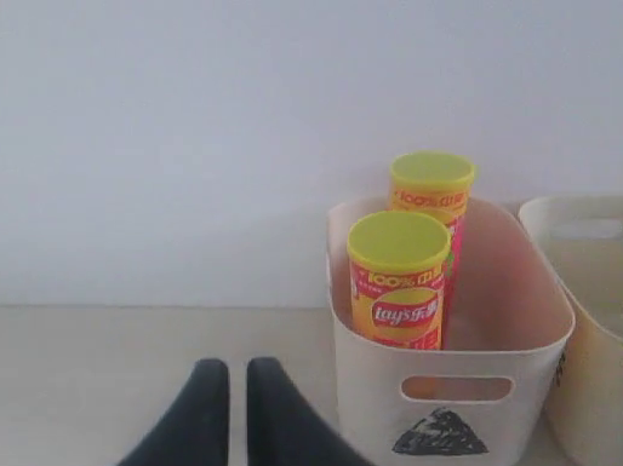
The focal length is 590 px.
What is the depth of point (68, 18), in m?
0.57
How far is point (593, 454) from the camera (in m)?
0.48
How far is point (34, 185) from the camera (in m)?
0.67
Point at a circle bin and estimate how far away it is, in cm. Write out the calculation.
Position in the image: (582, 233)
Edges: (573, 197), (573, 460)
Size in pixels = 460 − 197 = 263 px
True size ≈ 25.9 cm
Depth = focal length × true size ÷ size in pixels = 590 × 25.9 ÷ 263 = 58.1 cm
